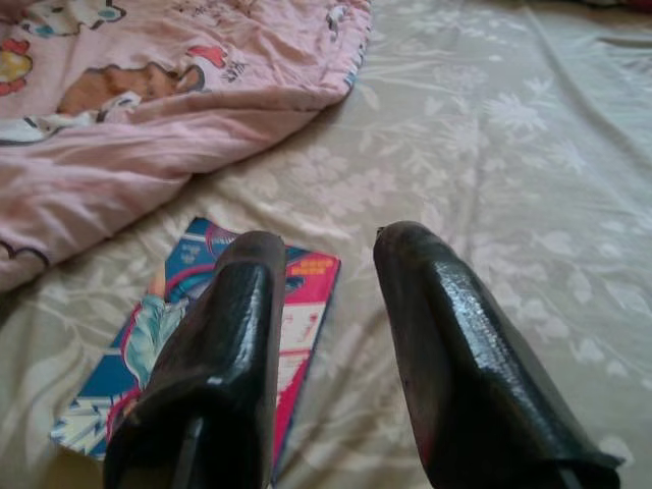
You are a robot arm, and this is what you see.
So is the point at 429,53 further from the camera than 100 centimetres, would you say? No.
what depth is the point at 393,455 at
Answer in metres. Approx. 0.274 metres.
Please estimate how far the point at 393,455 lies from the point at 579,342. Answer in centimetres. Approx. 18.3 centimetres.
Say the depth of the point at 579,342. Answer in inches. Approx. 13.0 inches.
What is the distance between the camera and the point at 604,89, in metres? Approx. 0.611 metres.
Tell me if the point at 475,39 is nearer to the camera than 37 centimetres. No.
